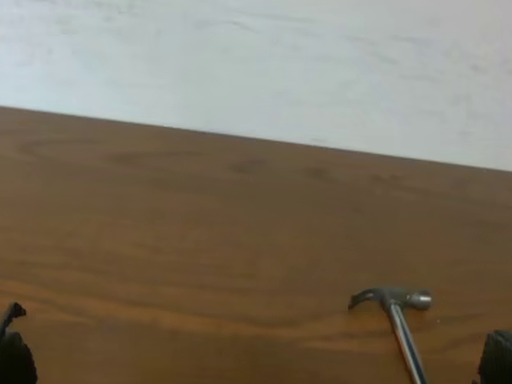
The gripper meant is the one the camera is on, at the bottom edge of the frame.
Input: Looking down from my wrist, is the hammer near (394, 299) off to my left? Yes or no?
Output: no
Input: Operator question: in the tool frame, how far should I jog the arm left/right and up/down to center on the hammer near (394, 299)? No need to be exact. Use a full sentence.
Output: The in-plane displacement from the gripper axis to the hammer near (394, 299) amounts to 11 centimeters to the right and 15 centimeters down.
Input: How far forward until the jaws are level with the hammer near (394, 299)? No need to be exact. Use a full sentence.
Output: In the pointing direction, the distance still to close between the jaws and the hammer near (394, 299) is 23 centimeters.
